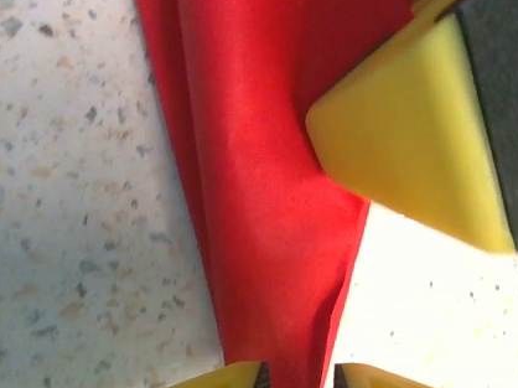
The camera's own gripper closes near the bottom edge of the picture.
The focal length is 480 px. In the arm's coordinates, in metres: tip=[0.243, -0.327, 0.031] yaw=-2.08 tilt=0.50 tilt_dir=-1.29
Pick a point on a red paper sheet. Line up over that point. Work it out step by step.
Red paper sheet: pixel (263, 5)
Going straight down, the gripper lands at: (274, 350)
Gap right in the picture ≈ -0.004 m
Gap up in the picture ≈ 0.072 m
Picture right, in the arm's axes = (cos(yaw), sin(yaw)) = (cos(-2.08), sin(-2.08)) = (-0.487, -0.873)
Picture up, in the arm's axes = (-sin(yaw), cos(yaw)) = (0.873, -0.487)
Move = gap right × picture right + gap up × picture up = -0.004 × (-0.487, -0.873) + 0.072 × (0.873, -0.487) = (0.065, -0.032) m
Target = tip + move = (0.243, -0.327) + (0.065, -0.032) = (0.308, -0.359) m
Distance to move = √(0.065² + (-0.032)²) = 0.072 m
Lined up before moving (within 0.02 m)? 0.072 ≥ 0.02, so no
